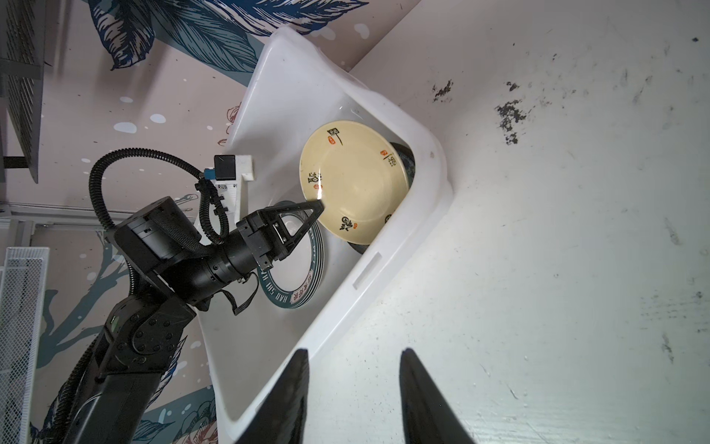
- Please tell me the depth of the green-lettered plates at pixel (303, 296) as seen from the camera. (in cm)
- 41.5 cm
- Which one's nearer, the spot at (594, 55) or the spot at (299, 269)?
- The spot at (594, 55)
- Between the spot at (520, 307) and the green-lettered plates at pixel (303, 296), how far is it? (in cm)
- 30.3 cm
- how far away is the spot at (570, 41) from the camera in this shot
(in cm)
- 24.9 cm
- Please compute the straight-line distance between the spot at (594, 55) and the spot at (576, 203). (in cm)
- 13.3 cm
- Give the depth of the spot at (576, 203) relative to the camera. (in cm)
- 23.7 cm
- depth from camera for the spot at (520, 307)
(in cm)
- 25.9 cm
